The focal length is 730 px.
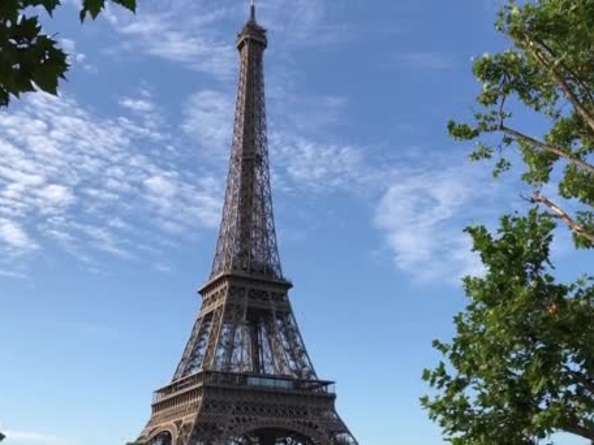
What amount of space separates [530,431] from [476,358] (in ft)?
5.33

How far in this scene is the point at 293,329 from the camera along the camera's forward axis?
256 feet

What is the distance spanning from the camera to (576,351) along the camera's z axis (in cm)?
1223

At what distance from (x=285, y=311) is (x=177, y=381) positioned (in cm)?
1348

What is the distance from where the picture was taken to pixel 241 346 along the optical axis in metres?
74.5

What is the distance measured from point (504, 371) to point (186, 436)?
5682cm

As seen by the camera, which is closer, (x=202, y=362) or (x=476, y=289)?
(x=476, y=289)

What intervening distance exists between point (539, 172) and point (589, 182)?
1.19 meters

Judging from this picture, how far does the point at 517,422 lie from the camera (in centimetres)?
1243

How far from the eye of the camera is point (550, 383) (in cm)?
1211

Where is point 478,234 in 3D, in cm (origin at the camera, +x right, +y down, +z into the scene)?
(340, 23, 1367)

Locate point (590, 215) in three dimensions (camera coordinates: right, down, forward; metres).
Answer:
(7.28, -0.18, 18.05)

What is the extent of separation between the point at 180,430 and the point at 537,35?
6052 centimetres

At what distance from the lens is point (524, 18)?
48.4ft

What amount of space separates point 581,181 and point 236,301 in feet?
202

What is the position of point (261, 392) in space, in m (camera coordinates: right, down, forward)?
(-3.45, 16.34, 70.42)

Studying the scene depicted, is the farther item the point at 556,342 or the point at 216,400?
the point at 216,400

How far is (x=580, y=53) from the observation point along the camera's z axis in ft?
49.0

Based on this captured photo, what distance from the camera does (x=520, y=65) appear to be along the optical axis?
52.8 feet

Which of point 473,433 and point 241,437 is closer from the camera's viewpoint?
point 473,433

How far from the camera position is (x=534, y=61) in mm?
15268
